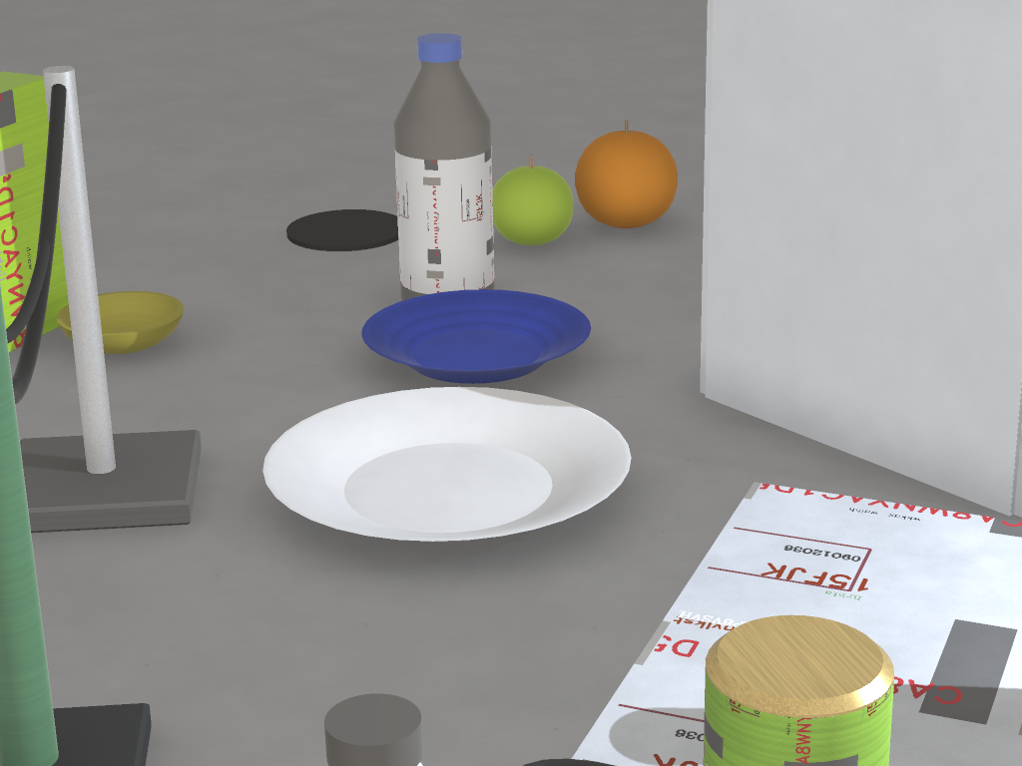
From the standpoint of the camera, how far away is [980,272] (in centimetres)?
104.3

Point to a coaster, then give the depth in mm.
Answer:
(344, 230), 1535 mm

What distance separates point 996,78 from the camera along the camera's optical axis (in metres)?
1.00

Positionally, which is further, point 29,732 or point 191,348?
point 191,348

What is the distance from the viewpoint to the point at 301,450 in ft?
3.71

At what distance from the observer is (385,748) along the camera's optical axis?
1.982ft

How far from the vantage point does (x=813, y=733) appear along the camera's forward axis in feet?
2.22

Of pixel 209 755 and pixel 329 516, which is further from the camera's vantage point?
pixel 329 516

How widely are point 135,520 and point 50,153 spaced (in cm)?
20.7

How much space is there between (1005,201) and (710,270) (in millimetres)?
224

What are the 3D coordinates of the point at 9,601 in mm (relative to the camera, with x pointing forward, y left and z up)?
(803, 202, -88)

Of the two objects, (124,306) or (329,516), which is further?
(124,306)

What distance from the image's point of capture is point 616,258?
147.5 cm

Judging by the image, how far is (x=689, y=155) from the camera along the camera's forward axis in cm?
172.4

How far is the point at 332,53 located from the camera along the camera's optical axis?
2.10 metres

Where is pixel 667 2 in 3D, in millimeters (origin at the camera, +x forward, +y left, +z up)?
(2310, -181, 441)

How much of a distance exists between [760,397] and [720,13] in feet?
0.75

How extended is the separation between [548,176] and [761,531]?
1.618 ft

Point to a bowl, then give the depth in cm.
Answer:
[132, 319], 135.6 cm
